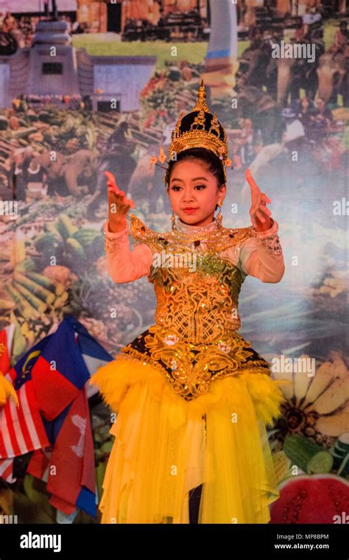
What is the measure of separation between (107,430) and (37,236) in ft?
3.79

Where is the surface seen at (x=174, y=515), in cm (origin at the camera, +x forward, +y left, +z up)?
(404, 0, -92)

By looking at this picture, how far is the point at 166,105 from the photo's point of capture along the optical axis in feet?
19.3

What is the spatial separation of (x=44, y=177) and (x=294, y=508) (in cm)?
229

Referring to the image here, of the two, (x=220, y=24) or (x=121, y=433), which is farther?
(x=220, y=24)

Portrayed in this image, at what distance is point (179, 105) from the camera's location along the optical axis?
19.3 feet

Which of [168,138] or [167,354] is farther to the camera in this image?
[168,138]

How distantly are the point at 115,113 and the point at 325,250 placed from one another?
4.63ft

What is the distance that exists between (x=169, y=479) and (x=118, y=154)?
234cm

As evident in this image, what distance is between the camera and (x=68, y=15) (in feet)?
19.4

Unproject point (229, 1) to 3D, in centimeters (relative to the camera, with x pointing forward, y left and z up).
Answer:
(586, -31, 157)

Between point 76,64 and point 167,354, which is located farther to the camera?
point 76,64

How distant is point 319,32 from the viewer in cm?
580

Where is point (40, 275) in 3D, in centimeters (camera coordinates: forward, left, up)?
(583, 75, 2)

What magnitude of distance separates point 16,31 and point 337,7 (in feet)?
5.98

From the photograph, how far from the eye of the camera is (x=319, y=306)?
5.73 meters

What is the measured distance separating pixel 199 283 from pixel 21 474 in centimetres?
196

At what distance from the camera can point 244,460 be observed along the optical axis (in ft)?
13.6

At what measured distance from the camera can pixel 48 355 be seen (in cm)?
568

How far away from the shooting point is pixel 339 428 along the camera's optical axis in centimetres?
565

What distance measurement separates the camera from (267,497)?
13.9ft
